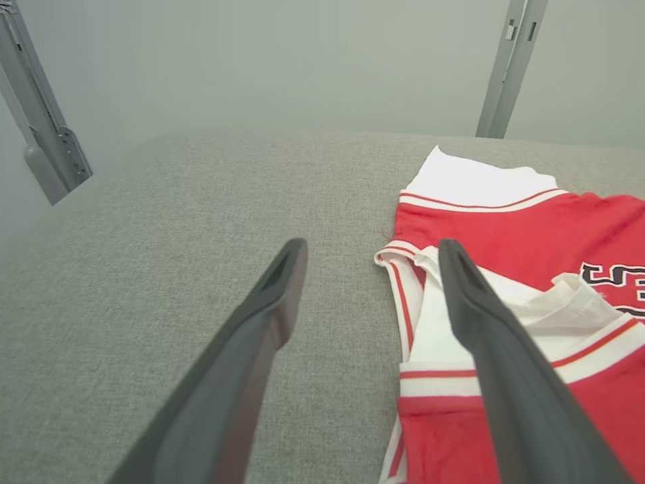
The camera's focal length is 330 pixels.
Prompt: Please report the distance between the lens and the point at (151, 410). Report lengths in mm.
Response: Approx. 179 mm

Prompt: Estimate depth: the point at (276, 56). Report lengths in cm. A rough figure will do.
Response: Approx. 68 cm

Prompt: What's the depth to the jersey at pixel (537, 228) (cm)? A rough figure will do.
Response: Approx. 25 cm

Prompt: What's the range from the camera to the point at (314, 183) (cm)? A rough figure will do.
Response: Approx. 33 cm

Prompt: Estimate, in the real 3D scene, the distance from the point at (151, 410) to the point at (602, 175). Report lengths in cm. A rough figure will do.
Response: Approx. 48 cm

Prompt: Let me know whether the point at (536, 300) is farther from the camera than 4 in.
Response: Yes

